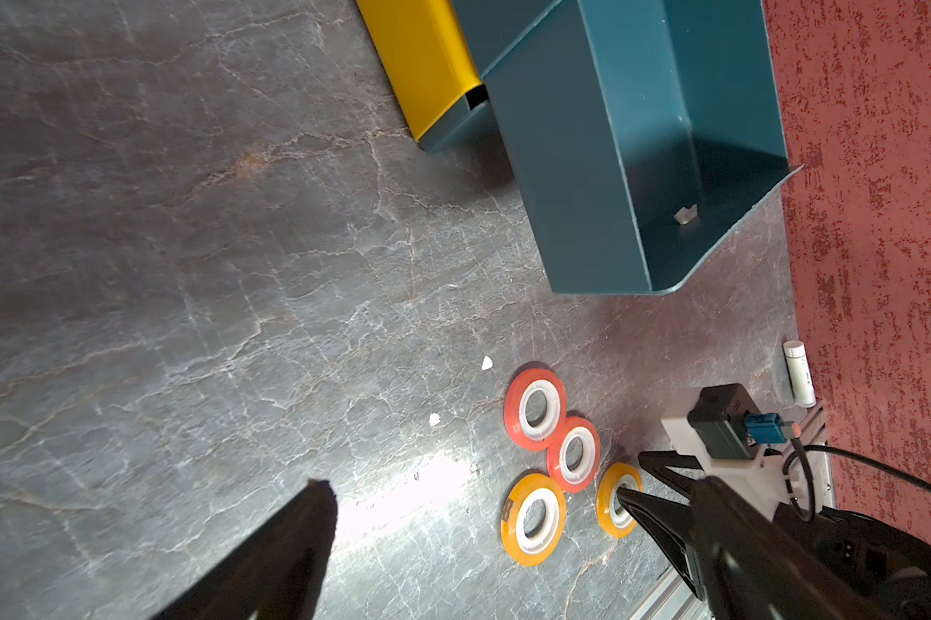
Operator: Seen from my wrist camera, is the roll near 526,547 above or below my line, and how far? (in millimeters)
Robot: Nudge it 181mm down.
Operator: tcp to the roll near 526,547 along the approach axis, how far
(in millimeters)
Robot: Estimated 92mm.
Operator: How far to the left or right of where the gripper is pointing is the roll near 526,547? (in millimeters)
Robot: It comes to 9mm right.
